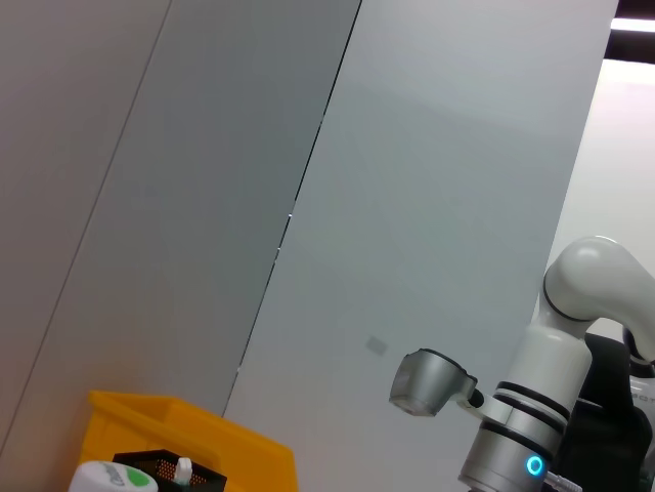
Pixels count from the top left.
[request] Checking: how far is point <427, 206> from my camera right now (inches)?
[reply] 37.4 inches
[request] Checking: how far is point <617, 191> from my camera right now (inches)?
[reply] 97.5 inches
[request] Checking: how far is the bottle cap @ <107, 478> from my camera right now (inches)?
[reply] 9.0 inches
